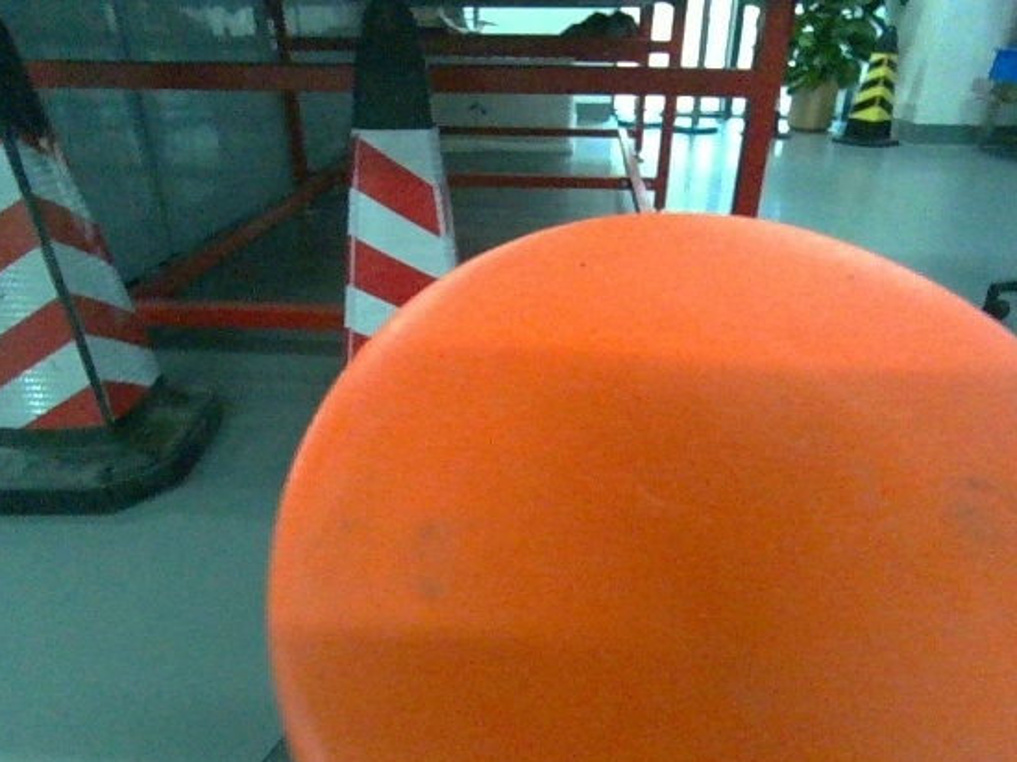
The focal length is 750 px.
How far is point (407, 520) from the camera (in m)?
0.07
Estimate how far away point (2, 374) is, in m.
1.06
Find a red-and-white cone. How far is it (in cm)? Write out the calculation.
Pixel: (400, 248)
Edge pixels: (352, 178), (446, 181)
Size in pixels = sqrt((446 - 352)^2 + (181 - 178)^2) = 94 px
Real size: about 12.5 cm
Depth = focal length * real size / size in pixels = 750 * 12.5 / 94 = 99.7 cm
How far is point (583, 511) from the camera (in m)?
0.07
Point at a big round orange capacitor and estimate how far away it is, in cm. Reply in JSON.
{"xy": [688, 563], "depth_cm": 6.4}
